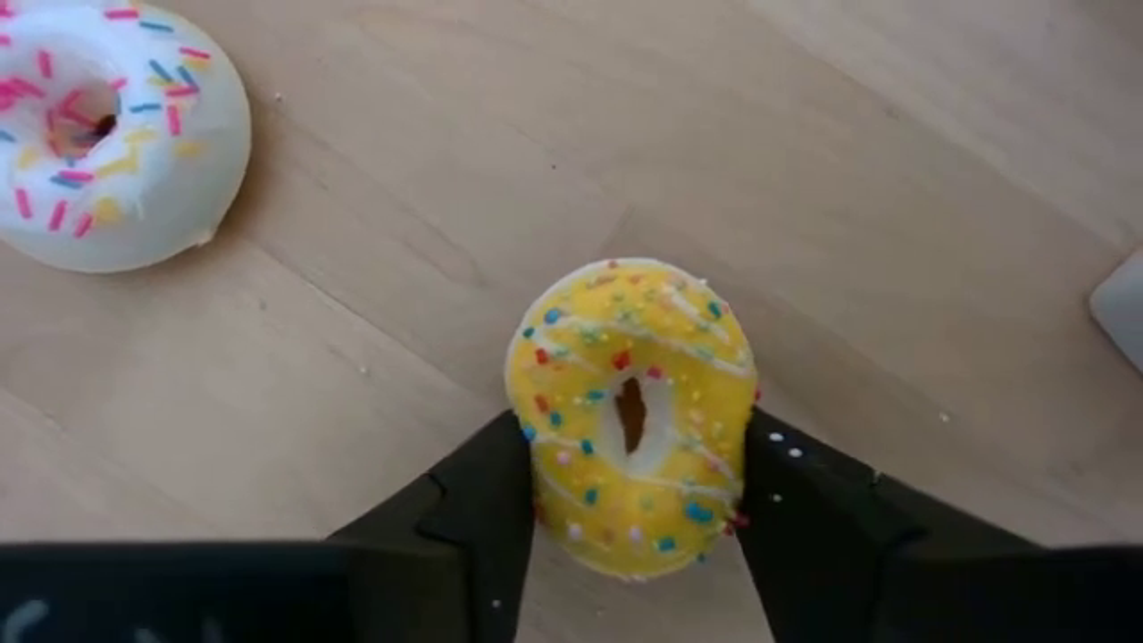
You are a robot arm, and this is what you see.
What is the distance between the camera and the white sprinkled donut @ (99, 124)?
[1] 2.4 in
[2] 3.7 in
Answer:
2
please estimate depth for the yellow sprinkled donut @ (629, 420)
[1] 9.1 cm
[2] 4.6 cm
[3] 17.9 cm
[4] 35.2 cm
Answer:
1
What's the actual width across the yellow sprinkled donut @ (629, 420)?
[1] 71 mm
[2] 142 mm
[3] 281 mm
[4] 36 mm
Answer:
4
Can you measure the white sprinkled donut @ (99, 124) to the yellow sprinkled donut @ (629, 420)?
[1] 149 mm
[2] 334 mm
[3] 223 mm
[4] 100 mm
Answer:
4
